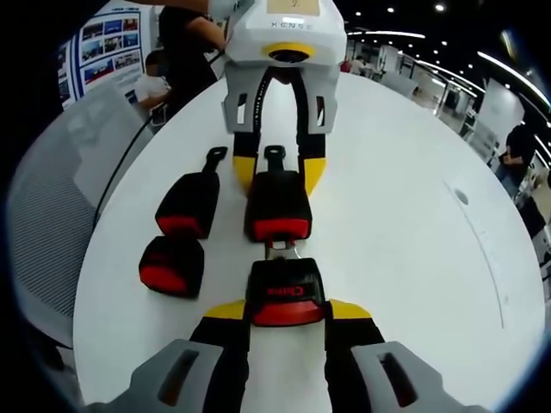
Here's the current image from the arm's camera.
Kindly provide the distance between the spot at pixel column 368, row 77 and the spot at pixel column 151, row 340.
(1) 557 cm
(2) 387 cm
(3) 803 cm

1

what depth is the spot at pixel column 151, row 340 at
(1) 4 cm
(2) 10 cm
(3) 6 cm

2

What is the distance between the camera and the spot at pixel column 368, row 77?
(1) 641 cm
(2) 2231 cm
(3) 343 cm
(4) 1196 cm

3

